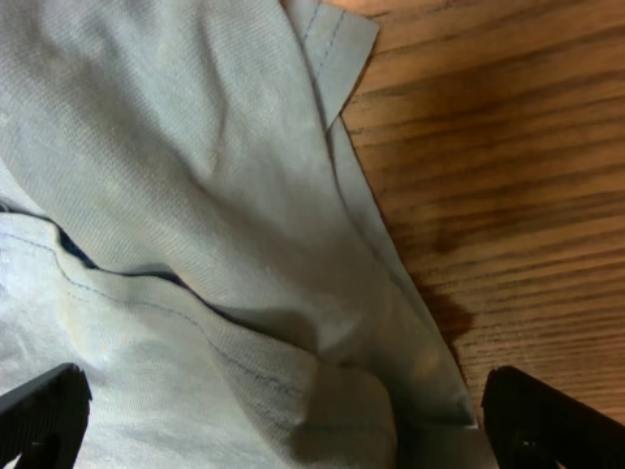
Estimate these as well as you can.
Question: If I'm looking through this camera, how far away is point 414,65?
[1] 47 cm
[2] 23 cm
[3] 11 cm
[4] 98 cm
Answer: 3

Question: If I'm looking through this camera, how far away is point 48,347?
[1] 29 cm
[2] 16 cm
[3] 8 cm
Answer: 2

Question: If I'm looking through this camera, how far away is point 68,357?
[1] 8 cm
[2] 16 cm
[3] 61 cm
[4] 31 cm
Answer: 2

